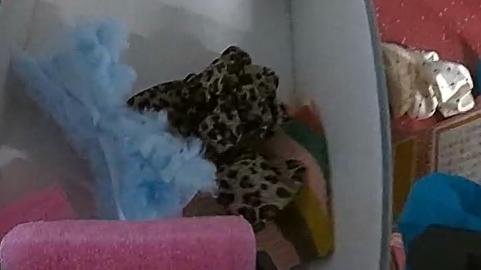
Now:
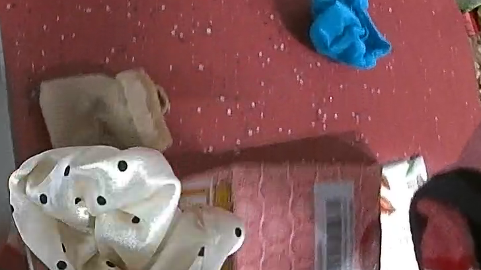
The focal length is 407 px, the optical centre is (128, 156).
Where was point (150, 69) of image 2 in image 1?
hidden
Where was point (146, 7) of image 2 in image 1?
[387, 16]
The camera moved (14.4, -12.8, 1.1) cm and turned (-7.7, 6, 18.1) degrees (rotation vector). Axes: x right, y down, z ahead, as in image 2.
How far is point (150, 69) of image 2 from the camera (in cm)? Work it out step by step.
In image 1: hidden, so can't triangulate
Depth by eye ≈ 29.8 cm
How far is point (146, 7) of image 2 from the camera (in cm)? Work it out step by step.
In image 1: (387, 16)
Lens distortion: too large to triangulate
Depth by eye ≈ 30.4 cm
